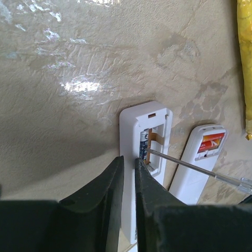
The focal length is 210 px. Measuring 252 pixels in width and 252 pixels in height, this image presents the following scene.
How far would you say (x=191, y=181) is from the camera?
0.23 m

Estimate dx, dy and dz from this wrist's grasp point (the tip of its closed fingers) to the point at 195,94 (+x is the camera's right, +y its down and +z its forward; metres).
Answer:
(0.062, -0.055, 0.037)

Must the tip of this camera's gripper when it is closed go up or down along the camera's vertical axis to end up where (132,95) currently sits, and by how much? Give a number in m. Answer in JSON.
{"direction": "up", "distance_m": 0.047}

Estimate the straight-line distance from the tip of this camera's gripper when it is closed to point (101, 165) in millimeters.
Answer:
26

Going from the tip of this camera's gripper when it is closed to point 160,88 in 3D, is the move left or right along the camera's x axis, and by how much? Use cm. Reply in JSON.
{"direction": "right", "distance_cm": 2.5}

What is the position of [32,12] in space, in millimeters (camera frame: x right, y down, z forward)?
(-42, -51, 94)

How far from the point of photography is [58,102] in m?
0.12

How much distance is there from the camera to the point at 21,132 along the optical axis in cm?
11.6

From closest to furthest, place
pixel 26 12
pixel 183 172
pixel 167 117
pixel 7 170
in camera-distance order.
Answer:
pixel 26 12, pixel 7 170, pixel 167 117, pixel 183 172

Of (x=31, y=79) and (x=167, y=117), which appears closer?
(x=31, y=79)

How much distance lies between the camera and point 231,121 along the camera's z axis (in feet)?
0.83

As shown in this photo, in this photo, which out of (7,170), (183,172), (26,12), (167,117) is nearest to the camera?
(26,12)

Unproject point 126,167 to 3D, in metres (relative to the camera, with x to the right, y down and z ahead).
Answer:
(0.001, 0.032, 0.157)

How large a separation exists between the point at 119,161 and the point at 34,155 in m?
0.05

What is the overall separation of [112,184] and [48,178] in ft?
0.21

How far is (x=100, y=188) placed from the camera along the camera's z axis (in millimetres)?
89

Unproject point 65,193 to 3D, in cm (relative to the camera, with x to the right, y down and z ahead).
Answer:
(-4.5, 5.1, 15.5)

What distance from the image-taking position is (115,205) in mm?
101

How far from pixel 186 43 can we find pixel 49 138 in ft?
0.38

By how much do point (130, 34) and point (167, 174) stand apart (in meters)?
0.15

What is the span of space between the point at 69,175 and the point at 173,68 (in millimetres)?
111

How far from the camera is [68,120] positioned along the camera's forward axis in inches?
5.05

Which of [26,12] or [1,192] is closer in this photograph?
[26,12]

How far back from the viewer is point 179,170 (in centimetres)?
22.2

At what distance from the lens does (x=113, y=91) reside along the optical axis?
0.447ft

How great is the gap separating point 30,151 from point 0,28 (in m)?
0.07

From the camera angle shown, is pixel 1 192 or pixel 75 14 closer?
pixel 75 14
